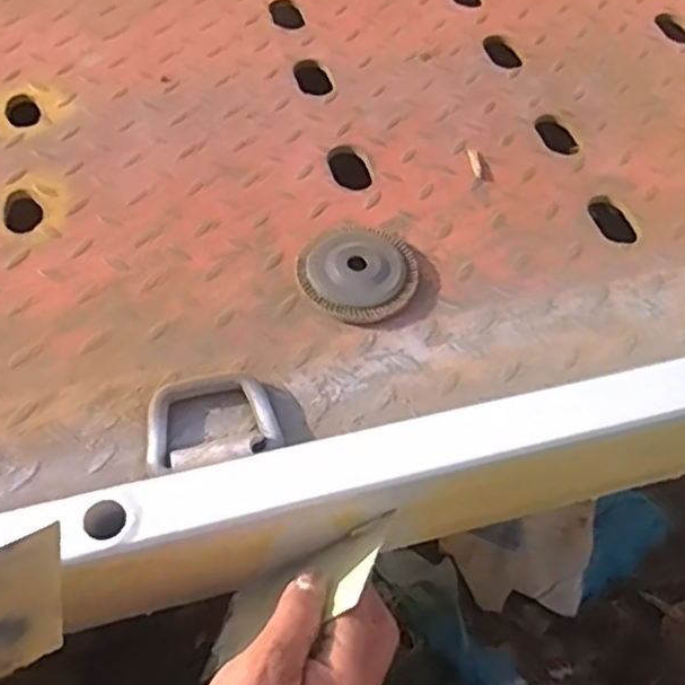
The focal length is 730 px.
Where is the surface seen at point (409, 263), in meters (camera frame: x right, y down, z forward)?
(0.051, -0.061, 0.568)

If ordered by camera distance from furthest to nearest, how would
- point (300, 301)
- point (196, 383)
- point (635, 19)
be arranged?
1. point (635, 19)
2. point (300, 301)
3. point (196, 383)

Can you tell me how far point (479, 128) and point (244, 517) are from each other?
1.436 ft

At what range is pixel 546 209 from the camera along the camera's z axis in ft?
2.037

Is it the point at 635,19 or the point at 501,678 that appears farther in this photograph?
the point at 501,678

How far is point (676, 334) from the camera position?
0.552m

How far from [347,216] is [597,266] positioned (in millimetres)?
206

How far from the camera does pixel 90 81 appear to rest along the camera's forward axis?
687mm

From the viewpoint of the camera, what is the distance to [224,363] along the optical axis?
0.518m

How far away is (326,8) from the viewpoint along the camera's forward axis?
2.544ft

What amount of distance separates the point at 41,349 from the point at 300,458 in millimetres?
217

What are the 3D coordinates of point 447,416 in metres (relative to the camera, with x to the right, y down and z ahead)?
(0.063, 0.045, 0.443)

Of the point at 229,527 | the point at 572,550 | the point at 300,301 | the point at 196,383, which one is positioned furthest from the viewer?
the point at 572,550

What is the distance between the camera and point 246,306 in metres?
0.549

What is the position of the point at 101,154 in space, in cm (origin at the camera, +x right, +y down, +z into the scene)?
(-20.9, -16.3, 63.3)

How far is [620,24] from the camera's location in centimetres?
78.3

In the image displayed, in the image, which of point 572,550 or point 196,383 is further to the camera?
point 572,550

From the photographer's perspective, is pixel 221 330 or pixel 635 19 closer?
pixel 221 330

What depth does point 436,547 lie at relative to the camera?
1.478 meters

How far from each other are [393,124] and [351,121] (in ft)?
0.126

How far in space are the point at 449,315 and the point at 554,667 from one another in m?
1.106

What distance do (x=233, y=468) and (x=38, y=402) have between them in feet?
0.532

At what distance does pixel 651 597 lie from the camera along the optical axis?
1.487 m
